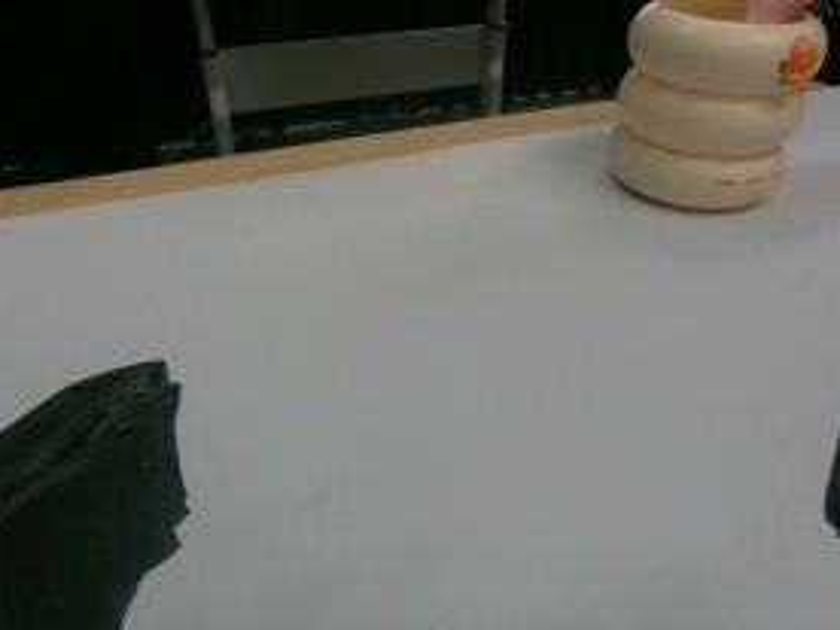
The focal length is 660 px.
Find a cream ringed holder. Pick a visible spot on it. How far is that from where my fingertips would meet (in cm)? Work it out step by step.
Where the fingertips would meet: at (497, 409), depth ≈ 11.4 cm
Cream ringed holder: at (713, 108), depth ≈ 34.6 cm
Forward = object depth − fingertip depth = 34.6 − 11.4 = 23.2 cm
Right of the fingertips ≈ 13.4 cm
Down from the fingertips ≈ -14.3 cm
Total distance = √(forward² + right² + down²) = √(23.2² + 13.4² + (-14.3)²) = 30.4 cm
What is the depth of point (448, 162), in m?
0.436
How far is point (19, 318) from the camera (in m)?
0.289
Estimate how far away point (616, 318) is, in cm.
29.8
